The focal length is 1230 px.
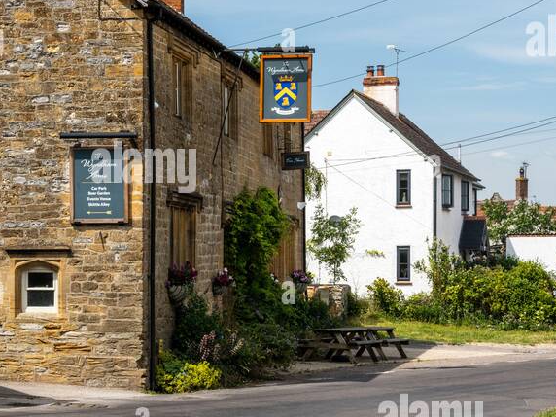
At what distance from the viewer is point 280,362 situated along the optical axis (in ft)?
97.4

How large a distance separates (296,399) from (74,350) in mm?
4658

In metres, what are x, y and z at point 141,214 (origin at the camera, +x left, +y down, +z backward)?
(2.62, 0.11, -23.56)

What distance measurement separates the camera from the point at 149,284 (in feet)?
77.9

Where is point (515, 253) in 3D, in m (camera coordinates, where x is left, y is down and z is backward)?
(-11.49, 2.18, -61.60)

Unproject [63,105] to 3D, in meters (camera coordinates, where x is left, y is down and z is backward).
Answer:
(4.18, -2.02, -23.84)

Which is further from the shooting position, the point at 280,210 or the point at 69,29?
the point at 280,210

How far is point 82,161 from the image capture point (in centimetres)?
2376

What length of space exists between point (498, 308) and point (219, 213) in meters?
16.9

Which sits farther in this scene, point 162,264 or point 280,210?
point 280,210

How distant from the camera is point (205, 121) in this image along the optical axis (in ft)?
92.4

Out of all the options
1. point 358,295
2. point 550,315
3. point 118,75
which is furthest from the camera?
point 358,295

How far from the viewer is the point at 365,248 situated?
53274 mm

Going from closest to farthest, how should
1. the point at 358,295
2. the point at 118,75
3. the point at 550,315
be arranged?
the point at 118,75, the point at 550,315, the point at 358,295

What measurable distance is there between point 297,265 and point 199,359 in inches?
454

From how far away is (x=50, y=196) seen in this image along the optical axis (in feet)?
78.2

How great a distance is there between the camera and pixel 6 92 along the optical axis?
23960mm

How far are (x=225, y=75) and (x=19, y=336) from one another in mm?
9117

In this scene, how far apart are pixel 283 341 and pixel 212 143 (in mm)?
5060

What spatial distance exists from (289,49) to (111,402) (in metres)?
9.51

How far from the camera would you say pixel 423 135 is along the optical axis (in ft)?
189

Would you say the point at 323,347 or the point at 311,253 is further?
the point at 311,253

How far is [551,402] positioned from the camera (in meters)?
21.5
